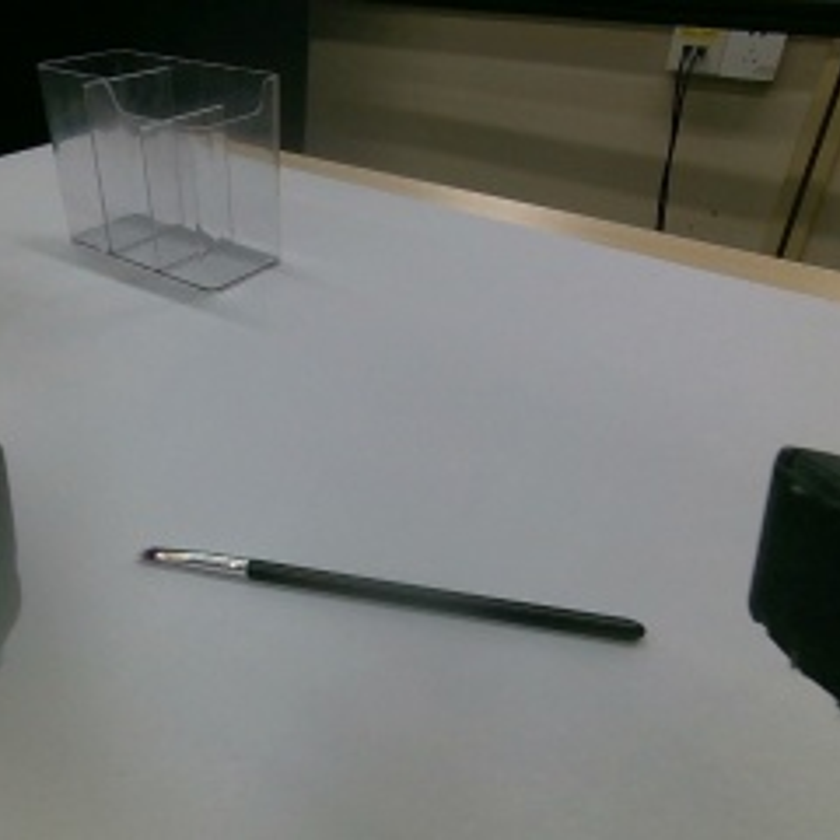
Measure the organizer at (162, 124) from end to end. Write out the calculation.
Actual span ≈ 12.6 cm
Opposite edges: (159, 57), (159, 271)
Span in pixels = 271 - 57 = 214 px
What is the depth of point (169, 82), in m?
0.428
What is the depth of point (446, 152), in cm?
162.3
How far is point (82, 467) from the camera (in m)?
0.283
